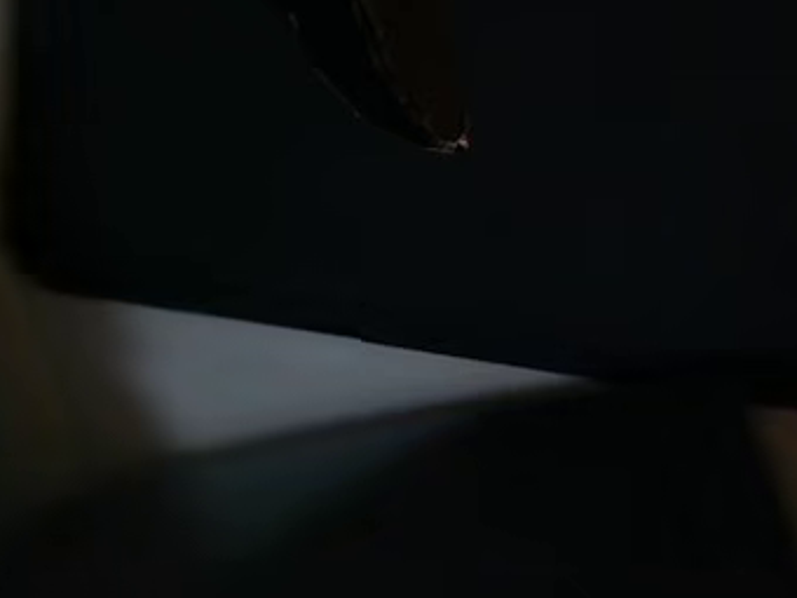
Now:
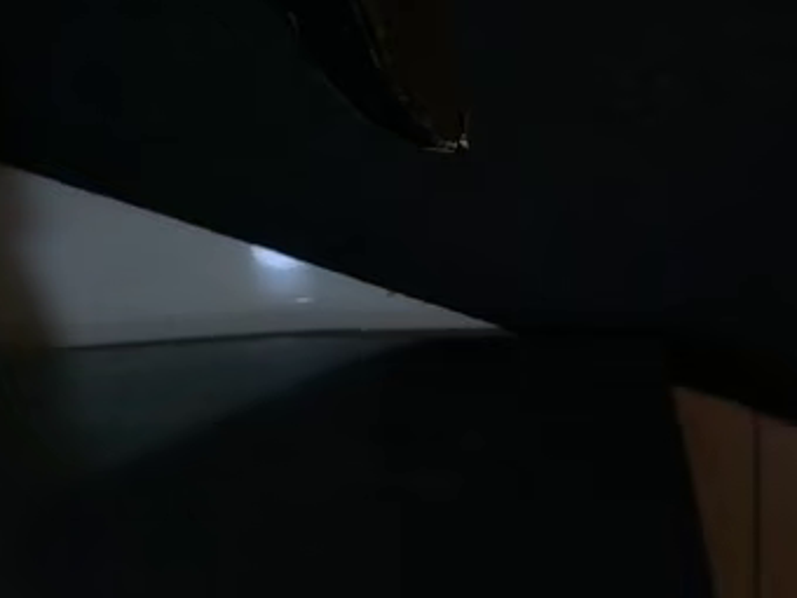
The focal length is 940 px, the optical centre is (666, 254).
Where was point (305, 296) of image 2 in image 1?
[393, 376]
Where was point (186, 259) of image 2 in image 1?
[277, 358]
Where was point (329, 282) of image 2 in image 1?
[413, 360]
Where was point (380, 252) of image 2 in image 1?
[457, 325]
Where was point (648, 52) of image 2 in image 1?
[686, 104]
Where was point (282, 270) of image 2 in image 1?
[368, 356]
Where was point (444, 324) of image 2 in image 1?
[526, 383]
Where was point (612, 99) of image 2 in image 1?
[658, 153]
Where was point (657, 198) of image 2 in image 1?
[711, 238]
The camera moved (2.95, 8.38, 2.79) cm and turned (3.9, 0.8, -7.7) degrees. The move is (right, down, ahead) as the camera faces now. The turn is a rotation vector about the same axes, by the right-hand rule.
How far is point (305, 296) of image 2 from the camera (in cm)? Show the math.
Match in image 1: (393, 376)
Lens distortion: small
With the camera's turn undone = (393, 376) rotated by (-3.9, -0.8, 7.7) degrees = (358, 403)
Shift in y = 403 − 296 = 107 px
Pixels from centre = 403 − 254 = 149 px
Depth = (focal length × move down − pixels from centre × move ahead) ÷ shift = (940 × 8.38 − 149 × 2.79) ÷ 107 = (7877.2 − 415.71) ÷ 107 = 7461.49 ÷ 107 = 69.7 cm
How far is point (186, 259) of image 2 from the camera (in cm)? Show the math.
Match in image 1: (277, 358)
Lens distortion: small
With the camera's turn undone = (277, 358) rotated by (-3.9, -0.8, 7.7) degrees = (243, 369)
Shift in y = 369 − 259 = 110 px
Pixels from centre = 369 − 254 = 115 px
Depth = (focal length × move down − pixels from centre × move ahead) ÷ shift = (940 × 8.38 − 115 × 2.79) ÷ 110 = (7877.2 − 320.85) ÷ 110 = 7556.35 ÷ 110 = 68.7 cm
